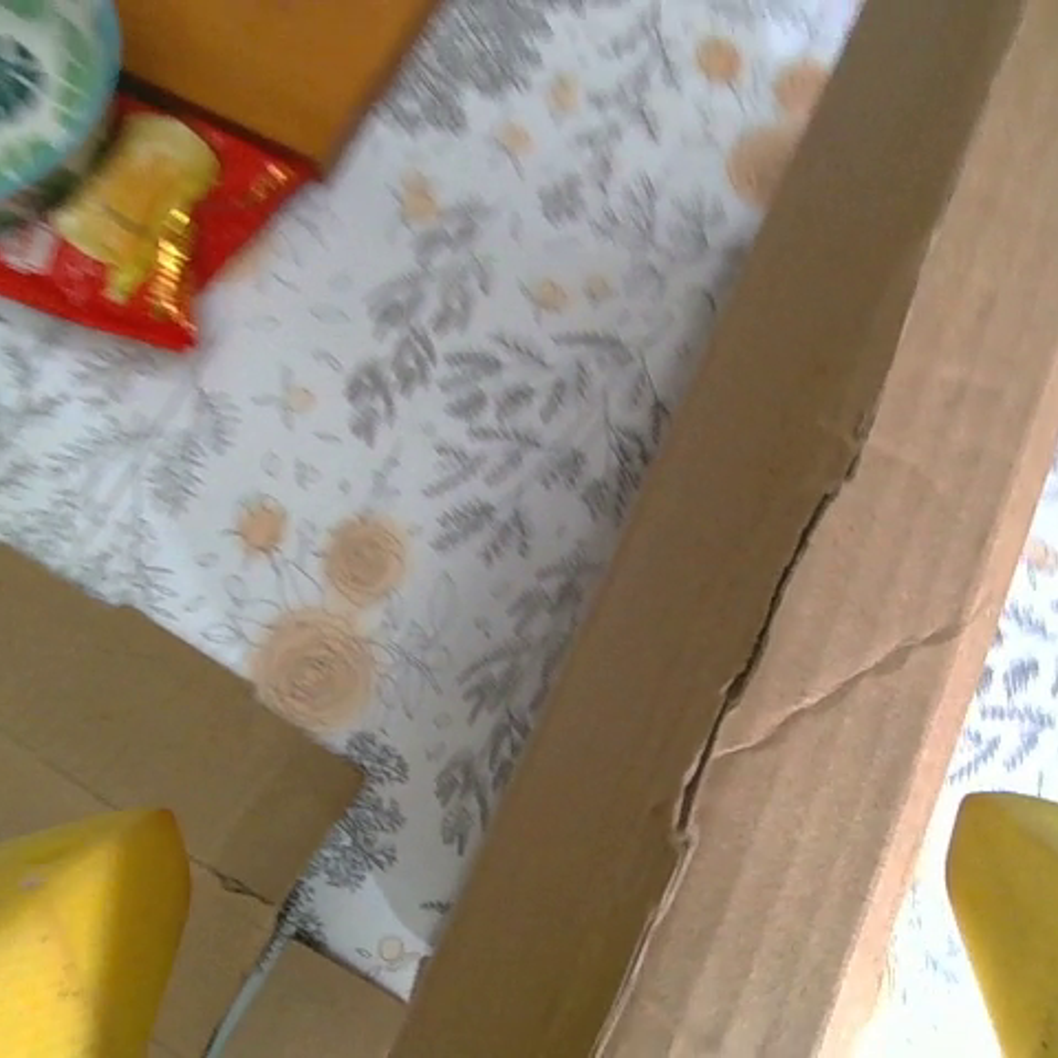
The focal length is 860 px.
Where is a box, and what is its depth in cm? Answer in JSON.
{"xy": [686, 887], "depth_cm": 11.8}
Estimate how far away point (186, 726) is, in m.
0.273
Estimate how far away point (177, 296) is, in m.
0.297
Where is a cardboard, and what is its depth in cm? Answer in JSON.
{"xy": [294, 71], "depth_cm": 32.2}
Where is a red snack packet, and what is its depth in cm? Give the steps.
Position in the image: (117, 263)
Endpoints: (70, 317), (210, 119)
Size in the image = sqrt((210 - 70)^2 + (317 - 119)^2) = 242 px
Physical size ≈ 9.1 cm
Depth = focal length * physical size / size in the image = 860 * 9.1 / 242 = 32.3 cm
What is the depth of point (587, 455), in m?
0.309
